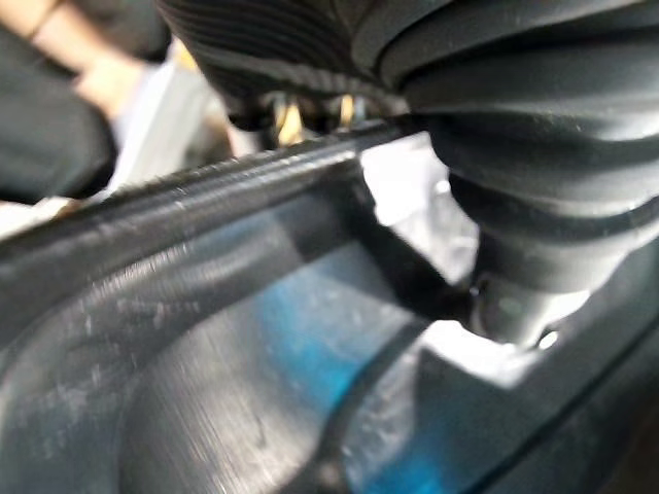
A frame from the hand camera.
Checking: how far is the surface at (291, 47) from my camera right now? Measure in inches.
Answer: The camera is 2.7 inches from the surface at (291, 47).
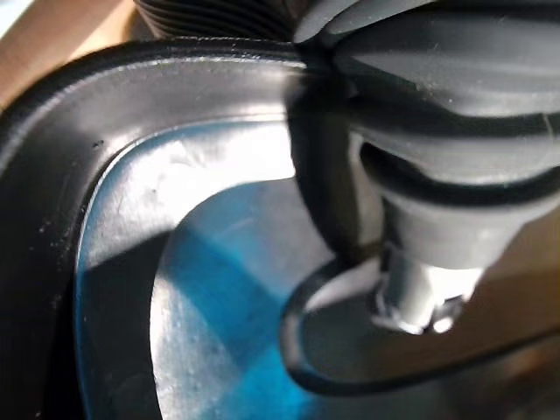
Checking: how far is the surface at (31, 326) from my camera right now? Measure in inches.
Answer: The camera is 2.5 inches from the surface at (31, 326).
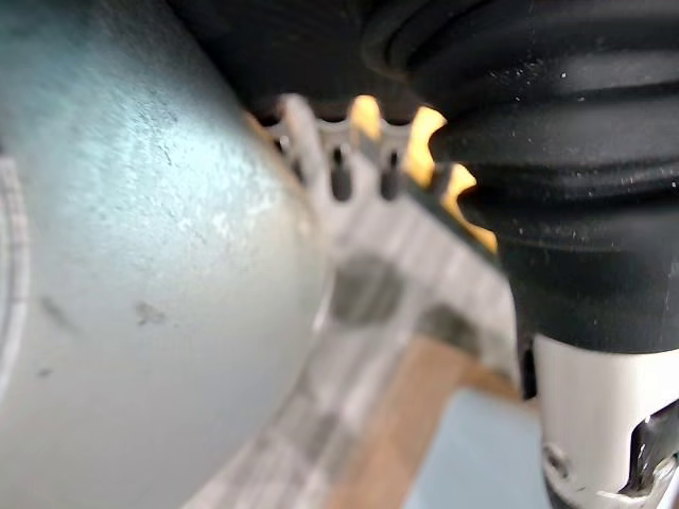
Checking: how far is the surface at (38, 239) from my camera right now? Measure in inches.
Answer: The camera is 2.4 inches from the surface at (38, 239).
